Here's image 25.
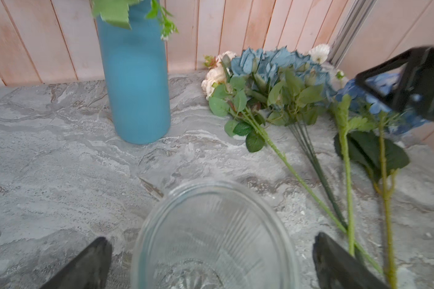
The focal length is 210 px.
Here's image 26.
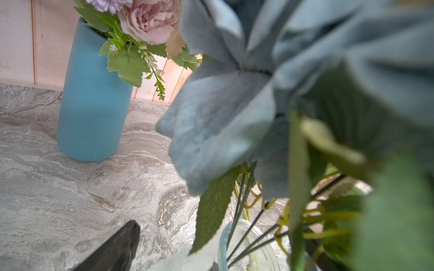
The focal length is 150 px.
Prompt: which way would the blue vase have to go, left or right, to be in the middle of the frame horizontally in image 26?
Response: right

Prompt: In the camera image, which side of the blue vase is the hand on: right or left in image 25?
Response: right

